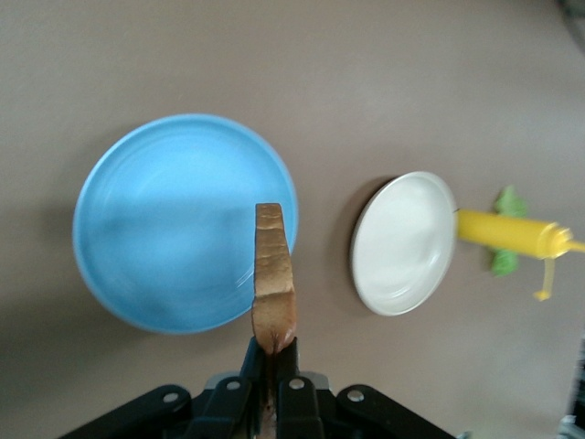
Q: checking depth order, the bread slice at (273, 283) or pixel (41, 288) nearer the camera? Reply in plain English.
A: The bread slice at (273, 283) is closer to the camera.
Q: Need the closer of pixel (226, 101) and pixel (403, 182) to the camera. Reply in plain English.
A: Pixel (226, 101), I think.
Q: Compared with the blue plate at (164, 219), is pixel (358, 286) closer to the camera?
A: No.
